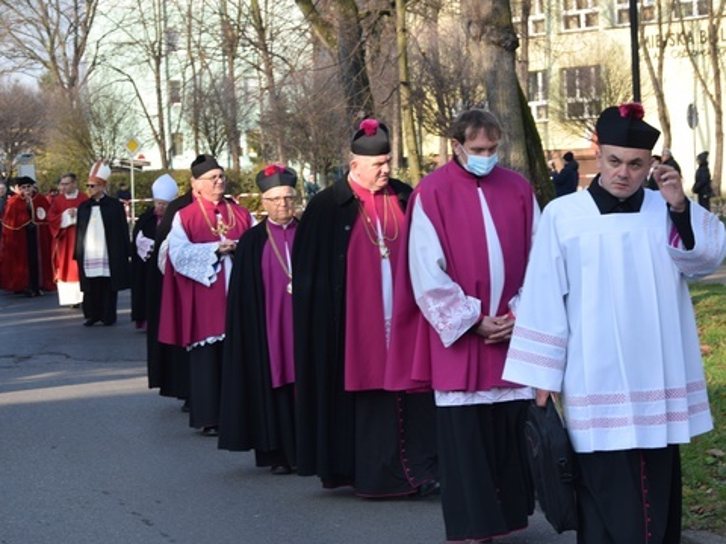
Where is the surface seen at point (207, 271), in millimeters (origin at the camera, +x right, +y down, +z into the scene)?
(-1116, -5, 12000)

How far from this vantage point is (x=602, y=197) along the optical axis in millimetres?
6515

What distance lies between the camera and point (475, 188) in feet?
26.5

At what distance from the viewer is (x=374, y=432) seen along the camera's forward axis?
368 inches

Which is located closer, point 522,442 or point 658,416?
point 658,416

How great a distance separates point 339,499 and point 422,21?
18.8 meters

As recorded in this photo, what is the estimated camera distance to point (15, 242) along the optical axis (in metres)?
30.3

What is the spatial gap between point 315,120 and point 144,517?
2488 cm

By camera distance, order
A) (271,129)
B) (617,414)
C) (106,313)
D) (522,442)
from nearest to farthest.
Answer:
(617,414), (522,442), (106,313), (271,129)

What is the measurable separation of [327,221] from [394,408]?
46.1 inches

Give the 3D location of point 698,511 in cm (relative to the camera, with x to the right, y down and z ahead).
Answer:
(171, 122, 839)

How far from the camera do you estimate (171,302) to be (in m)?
12.5

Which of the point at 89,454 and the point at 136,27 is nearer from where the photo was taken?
the point at 89,454

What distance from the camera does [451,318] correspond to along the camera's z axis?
793 centimetres

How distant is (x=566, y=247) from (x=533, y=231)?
161cm

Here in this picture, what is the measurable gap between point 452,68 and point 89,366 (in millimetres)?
19731

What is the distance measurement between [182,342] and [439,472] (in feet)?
13.4

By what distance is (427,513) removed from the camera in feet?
29.5

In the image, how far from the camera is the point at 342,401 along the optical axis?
9617 mm

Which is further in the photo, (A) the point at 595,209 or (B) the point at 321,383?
(B) the point at 321,383

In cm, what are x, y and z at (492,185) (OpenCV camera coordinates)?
(63, -42, 808)

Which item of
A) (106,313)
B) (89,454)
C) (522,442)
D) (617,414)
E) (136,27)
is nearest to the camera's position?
(617,414)

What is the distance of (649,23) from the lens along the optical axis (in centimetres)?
5773
